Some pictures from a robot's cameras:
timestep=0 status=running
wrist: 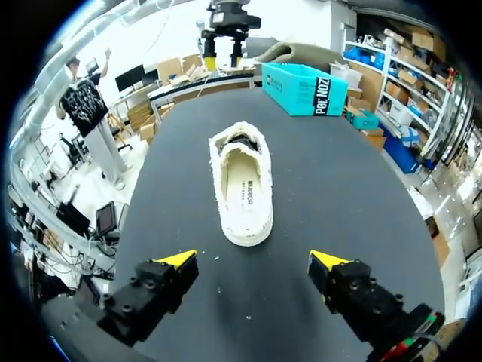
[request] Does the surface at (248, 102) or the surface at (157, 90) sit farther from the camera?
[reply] The surface at (157, 90).
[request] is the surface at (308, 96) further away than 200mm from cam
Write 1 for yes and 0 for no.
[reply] 1
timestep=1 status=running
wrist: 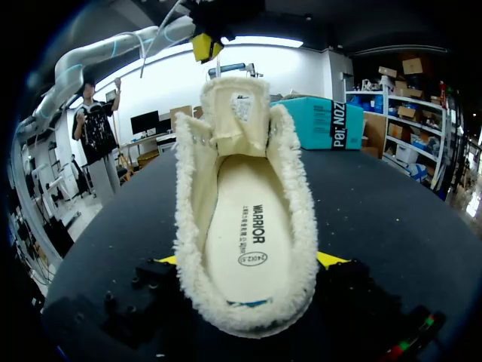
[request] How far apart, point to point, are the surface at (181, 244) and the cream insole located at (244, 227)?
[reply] 49mm.
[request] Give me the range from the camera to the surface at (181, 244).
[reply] 73mm.
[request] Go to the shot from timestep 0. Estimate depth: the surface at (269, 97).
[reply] 591mm.
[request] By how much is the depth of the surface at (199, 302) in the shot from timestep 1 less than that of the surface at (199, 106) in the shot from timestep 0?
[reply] 517mm.
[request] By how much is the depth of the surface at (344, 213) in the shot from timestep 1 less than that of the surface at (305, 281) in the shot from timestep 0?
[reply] 28mm.
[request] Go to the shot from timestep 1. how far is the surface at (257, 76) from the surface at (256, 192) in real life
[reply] 1923mm.
